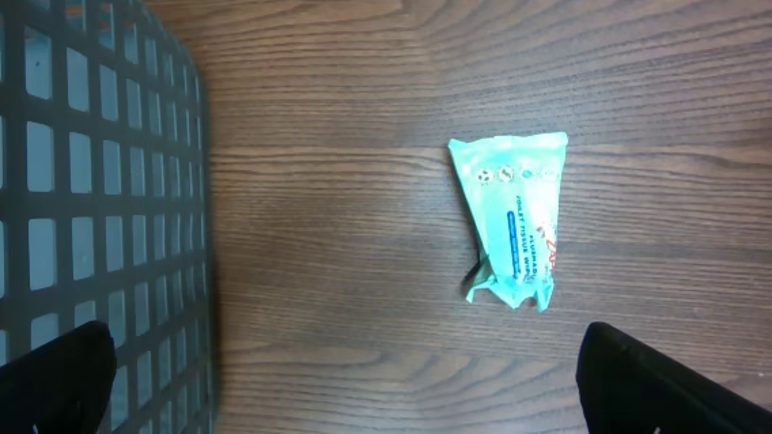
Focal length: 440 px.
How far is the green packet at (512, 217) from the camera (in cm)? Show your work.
True size ≈ 12.4 cm
Edge pixels: (507, 137), (519, 304)
Apparent size = √((519 - 507)² + (304 - 137)²) = 167 px
Depth = focal length × true size / apparent size = 440 × 12.4 / 167 = 32.7 cm
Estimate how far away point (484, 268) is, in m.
0.334
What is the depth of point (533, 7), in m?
0.343
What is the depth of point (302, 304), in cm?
36.4
